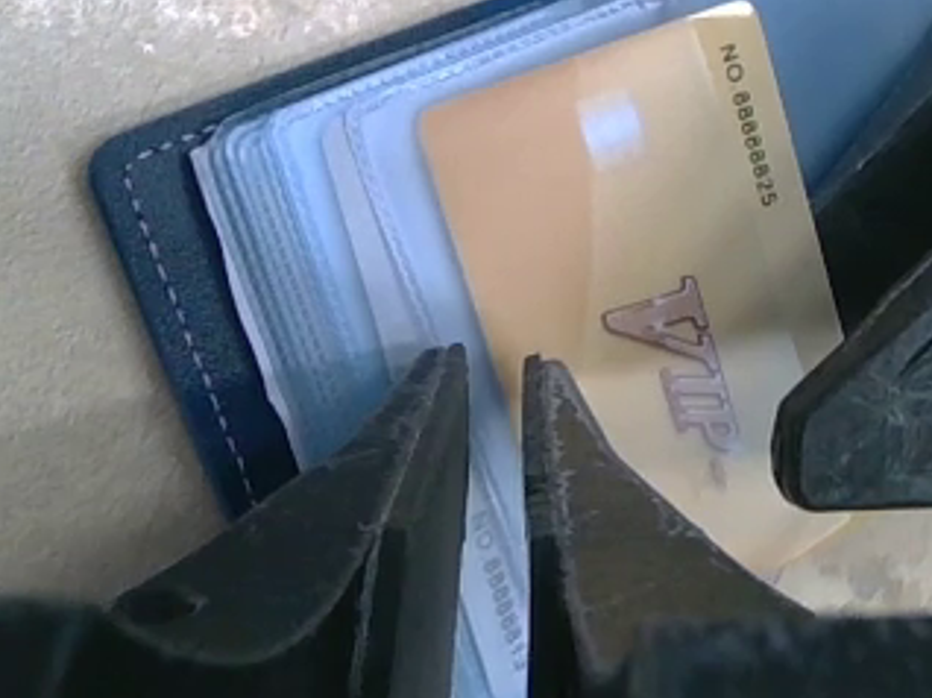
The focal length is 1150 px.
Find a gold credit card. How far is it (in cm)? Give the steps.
Position in the image: (622, 195)
Opposite edges: (498, 370), (821, 264)
Apparent span = √((821 − 498)² + (370 − 264)²) = 340 px
Physical span ≈ 5.1 cm
Distance from the camera = focal length × physical span / apparent span = 1150 × 5.1 / 340 = 17.2 cm
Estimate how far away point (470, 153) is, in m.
0.152
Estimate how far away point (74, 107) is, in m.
0.133
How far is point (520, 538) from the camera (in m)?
0.164
